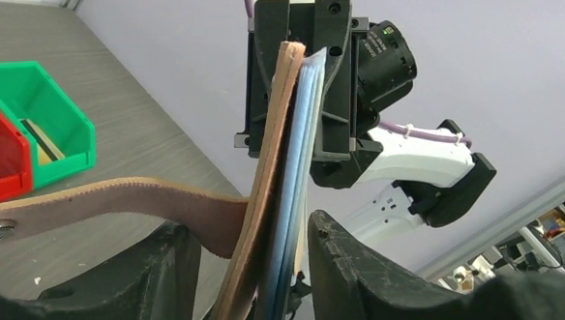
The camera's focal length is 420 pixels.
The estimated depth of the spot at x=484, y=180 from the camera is 52.7cm.
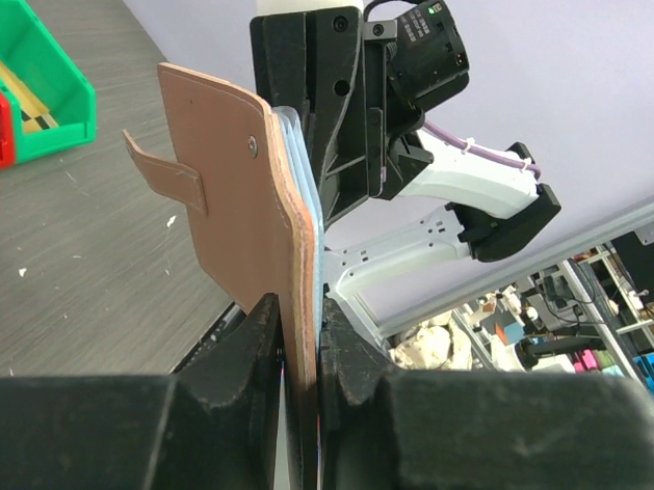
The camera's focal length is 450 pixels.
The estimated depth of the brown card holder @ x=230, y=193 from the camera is 16.0cm.
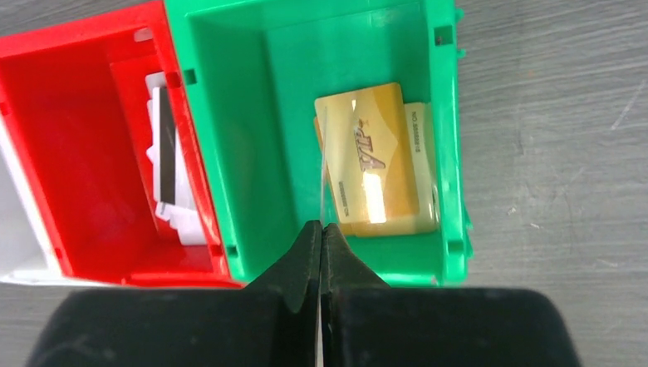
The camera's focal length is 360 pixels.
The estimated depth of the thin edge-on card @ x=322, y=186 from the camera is 24.0cm.
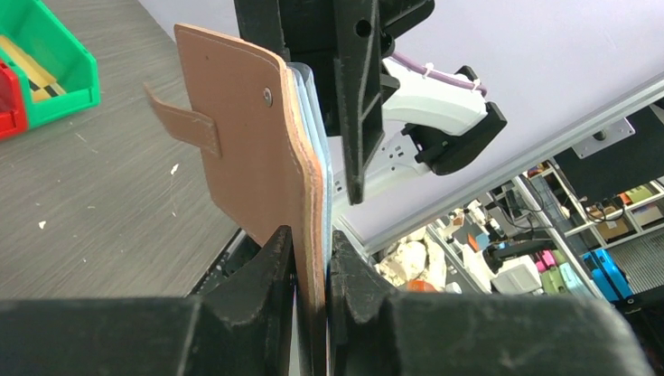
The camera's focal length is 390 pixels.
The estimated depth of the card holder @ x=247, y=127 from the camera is 15.5cm.
